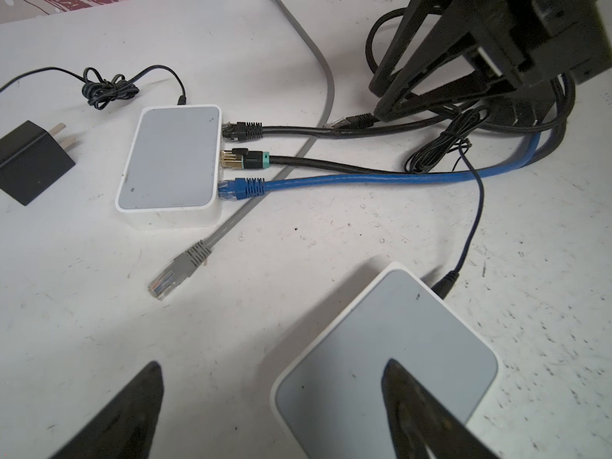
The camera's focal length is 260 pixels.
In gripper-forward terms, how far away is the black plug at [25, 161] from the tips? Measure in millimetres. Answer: 129 millimetres
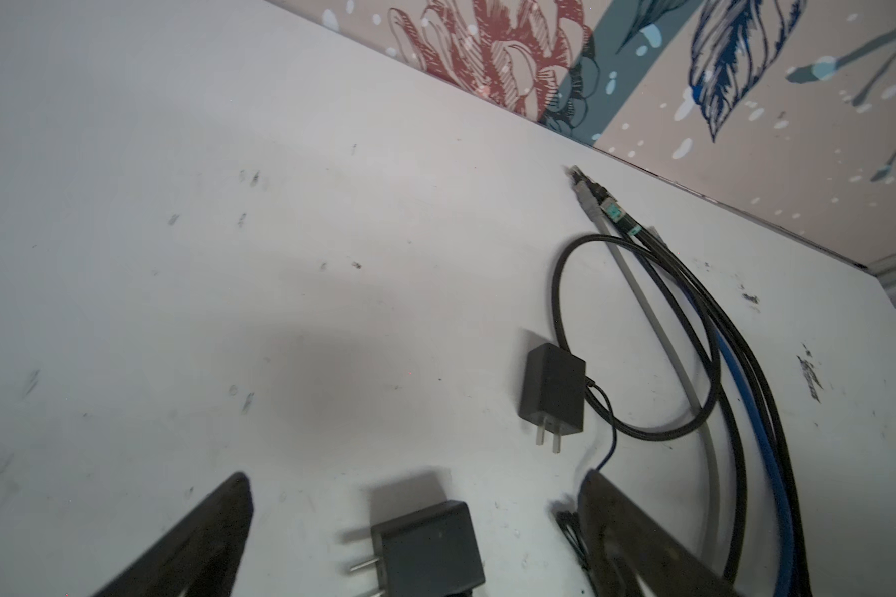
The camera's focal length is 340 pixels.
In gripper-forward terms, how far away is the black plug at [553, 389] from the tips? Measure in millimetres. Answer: 114 millimetres
